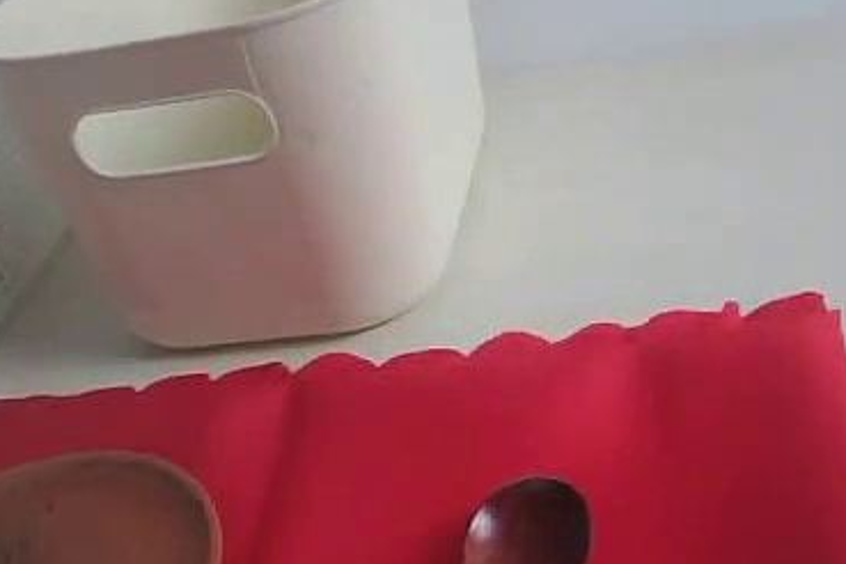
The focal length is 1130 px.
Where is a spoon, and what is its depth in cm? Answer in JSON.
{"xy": [526, 551], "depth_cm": 35.3}
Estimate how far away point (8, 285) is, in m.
0.57
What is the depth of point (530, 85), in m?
0.66
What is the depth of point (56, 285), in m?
0.58
